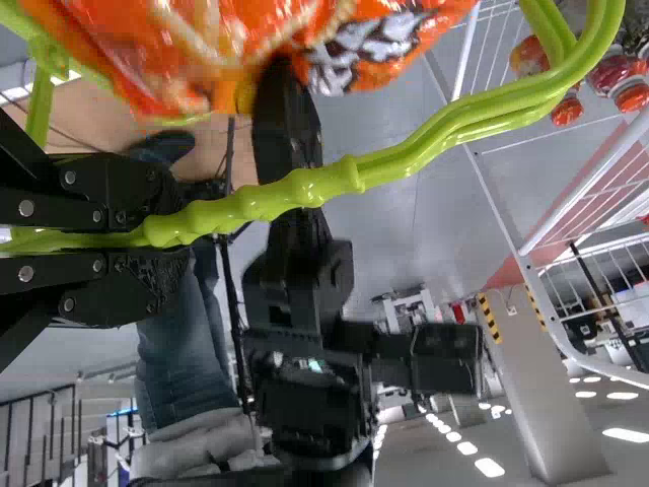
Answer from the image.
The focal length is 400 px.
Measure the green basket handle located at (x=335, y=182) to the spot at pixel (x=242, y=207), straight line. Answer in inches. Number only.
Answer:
1.4
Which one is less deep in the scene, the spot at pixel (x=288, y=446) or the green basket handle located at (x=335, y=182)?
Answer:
green basket handle located at (x=335, y=182)
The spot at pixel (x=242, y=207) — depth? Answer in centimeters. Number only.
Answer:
14.6
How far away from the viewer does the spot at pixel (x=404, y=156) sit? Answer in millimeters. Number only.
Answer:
142
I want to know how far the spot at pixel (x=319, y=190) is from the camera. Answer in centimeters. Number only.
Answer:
14.2
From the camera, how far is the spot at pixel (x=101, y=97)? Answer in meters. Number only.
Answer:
1.123
